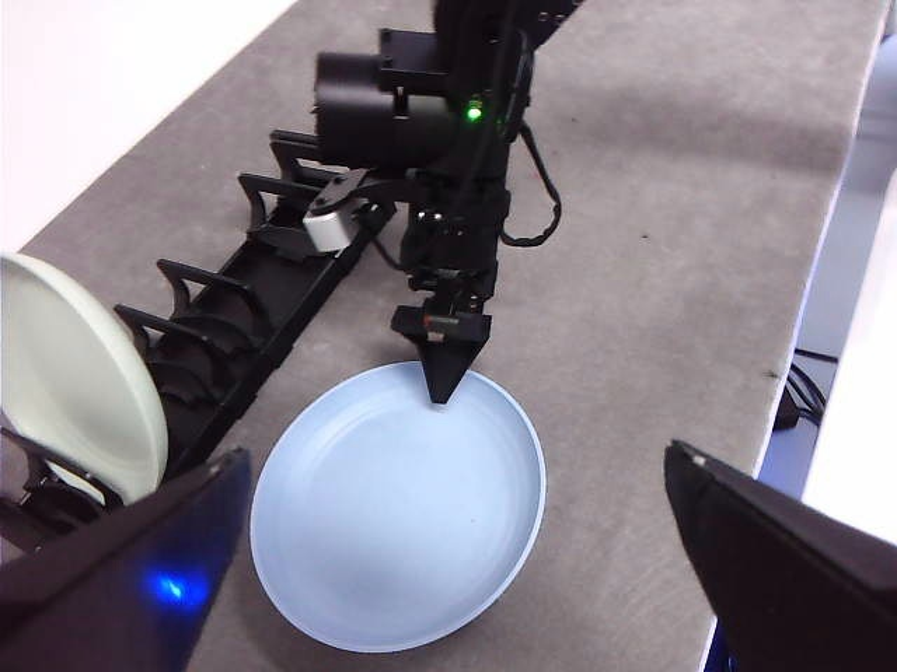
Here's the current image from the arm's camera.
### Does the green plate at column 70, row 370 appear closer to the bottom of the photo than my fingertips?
No.

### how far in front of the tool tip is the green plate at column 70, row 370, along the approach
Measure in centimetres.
Around 31.1 centimetres forward.

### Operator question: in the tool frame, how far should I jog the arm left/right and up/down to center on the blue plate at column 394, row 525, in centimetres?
You'd move 4.4 centimetres left and 19.9 centimetres down.

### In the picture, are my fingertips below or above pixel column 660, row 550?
The fingertips appear above pixel column 660, row 550 in the picture.

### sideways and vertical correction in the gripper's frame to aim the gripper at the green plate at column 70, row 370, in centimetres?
Shift 28.1 centimetres left and 11.3 centimetres down.

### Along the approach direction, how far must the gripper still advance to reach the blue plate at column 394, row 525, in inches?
Still 9.6 inches.

